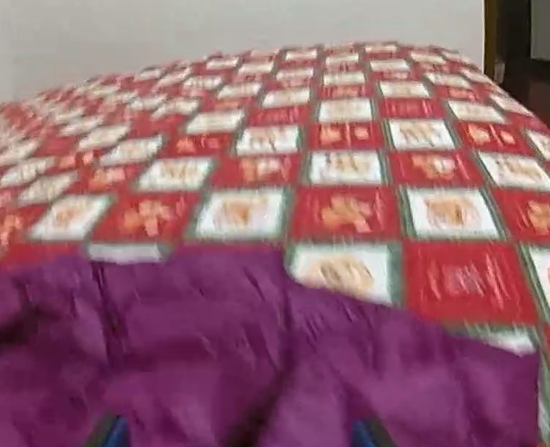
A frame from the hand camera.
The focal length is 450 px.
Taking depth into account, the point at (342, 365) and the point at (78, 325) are 18 centimetres apart.
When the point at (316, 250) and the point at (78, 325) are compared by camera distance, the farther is the point at (316, 250).
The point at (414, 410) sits 19 centimetres from the camera.
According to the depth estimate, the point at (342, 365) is 23 centimetres from the camera.
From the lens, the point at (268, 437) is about 20 centimetres away.
